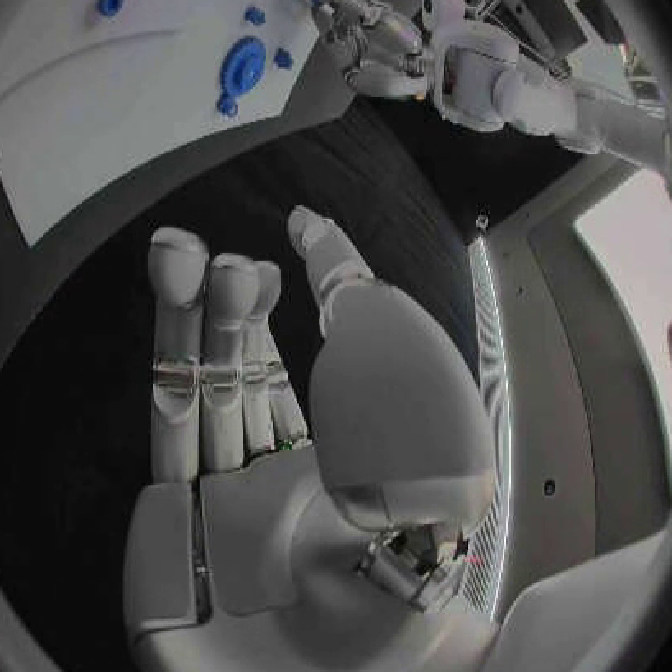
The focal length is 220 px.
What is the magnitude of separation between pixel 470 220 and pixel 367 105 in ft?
5.633

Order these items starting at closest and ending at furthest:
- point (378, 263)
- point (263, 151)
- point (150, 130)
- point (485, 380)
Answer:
point (150, 130) < point (263, 151) < point (378, 263) < point (485, 380)

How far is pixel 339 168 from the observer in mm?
1172

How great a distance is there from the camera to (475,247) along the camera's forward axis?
2.412 m

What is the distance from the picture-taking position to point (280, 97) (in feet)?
0.847

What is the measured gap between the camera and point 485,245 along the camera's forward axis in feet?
7.532

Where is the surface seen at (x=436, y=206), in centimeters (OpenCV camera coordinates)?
(112.2, -110.9, 211.5)

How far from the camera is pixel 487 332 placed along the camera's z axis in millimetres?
1664

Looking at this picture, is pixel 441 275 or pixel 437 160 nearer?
pixel 441 275

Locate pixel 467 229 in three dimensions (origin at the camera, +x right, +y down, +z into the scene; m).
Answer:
(1.760, -1.085, 2.496)

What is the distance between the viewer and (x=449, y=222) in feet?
7.359

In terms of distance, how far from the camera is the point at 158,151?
14.3cm

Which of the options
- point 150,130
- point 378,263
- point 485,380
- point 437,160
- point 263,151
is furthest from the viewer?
point 437,160

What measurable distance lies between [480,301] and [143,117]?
239.4 centimetres

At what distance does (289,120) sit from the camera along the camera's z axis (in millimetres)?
360

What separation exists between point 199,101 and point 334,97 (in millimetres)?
447

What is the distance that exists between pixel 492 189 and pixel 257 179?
2.769 meters

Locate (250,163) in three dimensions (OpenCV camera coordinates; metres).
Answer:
(-0.362, -0.604, 0.789)

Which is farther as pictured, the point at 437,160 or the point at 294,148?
the point at 437,160

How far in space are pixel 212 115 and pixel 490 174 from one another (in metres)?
3.035

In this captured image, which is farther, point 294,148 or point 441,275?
point 441,275

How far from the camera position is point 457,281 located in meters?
1.777

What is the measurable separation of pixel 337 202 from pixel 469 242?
7.862 ft
